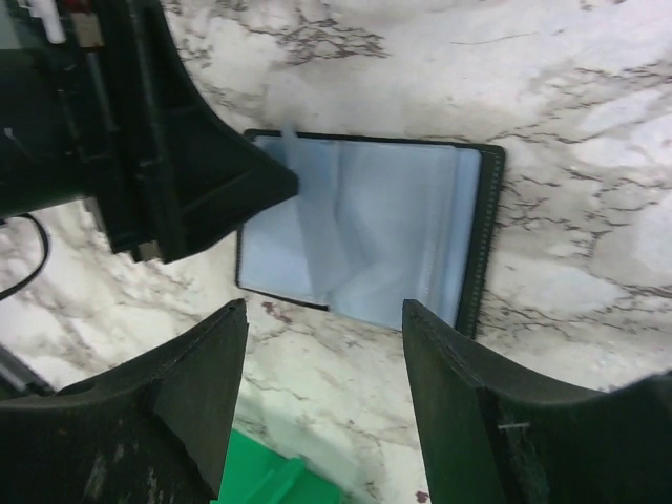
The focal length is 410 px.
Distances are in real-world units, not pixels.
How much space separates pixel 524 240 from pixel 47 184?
0.661 ft

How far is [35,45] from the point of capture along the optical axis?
4.95 inches

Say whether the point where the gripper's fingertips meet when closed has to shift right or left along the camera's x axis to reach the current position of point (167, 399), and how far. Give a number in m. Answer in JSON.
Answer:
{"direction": "left", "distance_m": 0.028}

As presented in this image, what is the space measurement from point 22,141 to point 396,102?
0.535 ft

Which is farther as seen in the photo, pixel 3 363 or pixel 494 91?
pixel 3 363

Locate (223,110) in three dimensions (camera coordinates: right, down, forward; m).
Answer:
(-0.076, -0.095, 0.269)

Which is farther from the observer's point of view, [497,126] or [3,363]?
[3,363]

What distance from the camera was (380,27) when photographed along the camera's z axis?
0.700 feet

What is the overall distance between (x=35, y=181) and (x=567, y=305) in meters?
0.23

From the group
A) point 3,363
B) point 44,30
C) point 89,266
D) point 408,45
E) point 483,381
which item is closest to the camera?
point 483,381

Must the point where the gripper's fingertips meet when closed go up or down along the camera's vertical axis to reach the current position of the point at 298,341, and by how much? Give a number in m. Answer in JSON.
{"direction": "down", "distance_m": 0.038}

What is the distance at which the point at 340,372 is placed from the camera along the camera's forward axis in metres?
0.26

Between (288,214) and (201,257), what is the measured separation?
0.284 ft

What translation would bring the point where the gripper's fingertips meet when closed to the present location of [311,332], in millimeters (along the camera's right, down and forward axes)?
(-12, 30, 117)

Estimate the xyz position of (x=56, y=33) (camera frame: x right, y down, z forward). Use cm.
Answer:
(-8.4, -6.6, 12.1)

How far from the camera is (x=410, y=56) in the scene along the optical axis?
209 mm

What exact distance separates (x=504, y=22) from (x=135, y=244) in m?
0.19

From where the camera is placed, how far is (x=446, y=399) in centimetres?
8.6

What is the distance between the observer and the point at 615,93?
173 millimetres

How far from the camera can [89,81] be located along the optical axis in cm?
12.9

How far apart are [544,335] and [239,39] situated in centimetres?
24.3

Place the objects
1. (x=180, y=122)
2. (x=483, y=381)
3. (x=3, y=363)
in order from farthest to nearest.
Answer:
1. (x=3, y=363)
2. (x=180, y=122)
3. (x=483, y=381)

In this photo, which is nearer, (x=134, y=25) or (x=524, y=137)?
(x=134, y=25)

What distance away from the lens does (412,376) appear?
0.414 feet

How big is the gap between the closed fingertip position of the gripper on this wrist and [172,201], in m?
0.07

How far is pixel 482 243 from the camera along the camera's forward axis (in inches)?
7.96

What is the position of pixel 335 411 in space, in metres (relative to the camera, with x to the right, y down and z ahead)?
(-0.003, 0.102, 0.269)
